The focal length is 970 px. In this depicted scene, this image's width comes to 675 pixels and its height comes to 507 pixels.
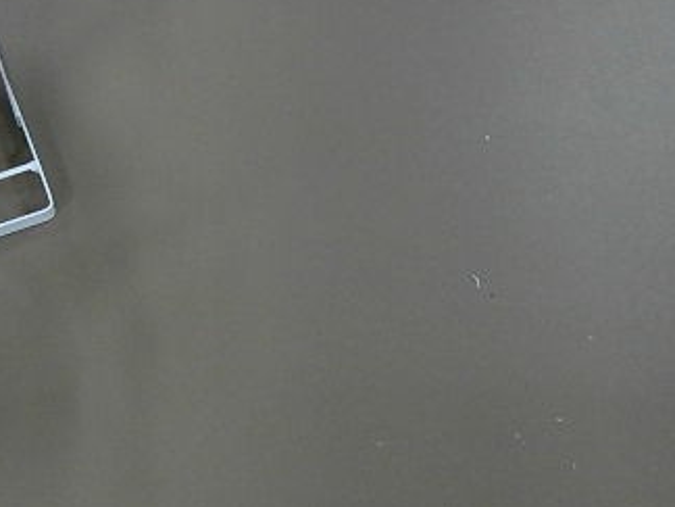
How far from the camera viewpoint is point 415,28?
0.573 m

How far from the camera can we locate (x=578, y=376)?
20.88 inches

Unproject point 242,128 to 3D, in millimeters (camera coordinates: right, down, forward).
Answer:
(-53, -69, 535)

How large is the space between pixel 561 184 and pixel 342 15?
0.525ft

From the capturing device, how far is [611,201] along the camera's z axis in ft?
1.852

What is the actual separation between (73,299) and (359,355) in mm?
151

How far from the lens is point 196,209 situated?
0.516 m

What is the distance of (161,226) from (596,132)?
0.854 feet

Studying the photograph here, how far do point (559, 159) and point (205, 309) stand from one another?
22.3cm

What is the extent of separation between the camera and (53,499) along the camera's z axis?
0.462 metres

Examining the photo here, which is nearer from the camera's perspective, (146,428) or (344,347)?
(146,428)

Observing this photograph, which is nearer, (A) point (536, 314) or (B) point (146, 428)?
(B) point (146, 428)

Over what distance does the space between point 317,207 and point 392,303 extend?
0.066m

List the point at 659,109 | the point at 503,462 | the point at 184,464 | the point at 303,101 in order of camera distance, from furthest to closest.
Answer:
the point at 659,109
the point at 303,101
the point at 503,462
the point at 184,464

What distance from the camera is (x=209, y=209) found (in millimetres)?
518

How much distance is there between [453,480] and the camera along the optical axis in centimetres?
50.1

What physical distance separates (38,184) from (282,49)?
0.158 m

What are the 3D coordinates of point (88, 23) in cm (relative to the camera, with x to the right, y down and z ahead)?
(-13.9, -12.8, 53.5)

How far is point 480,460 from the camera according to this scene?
50.7 cm

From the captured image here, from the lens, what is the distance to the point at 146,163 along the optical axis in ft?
1.701

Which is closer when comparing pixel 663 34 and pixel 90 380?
pixel 90 380

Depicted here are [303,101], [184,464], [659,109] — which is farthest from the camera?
[659,109]

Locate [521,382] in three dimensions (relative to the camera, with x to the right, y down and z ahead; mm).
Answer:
(98, 69, 523)
